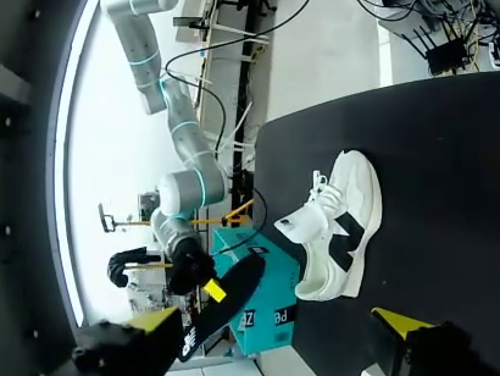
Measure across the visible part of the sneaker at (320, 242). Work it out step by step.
Real span ≈ 28.1 cm
Edges: (303, 299), (350, 152)
Span in pixels = √((350 − 303)² + (299 − 152)²) = 154 px
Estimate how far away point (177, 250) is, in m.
0.532
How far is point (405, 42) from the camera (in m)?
1.027
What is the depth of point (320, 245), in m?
0.444
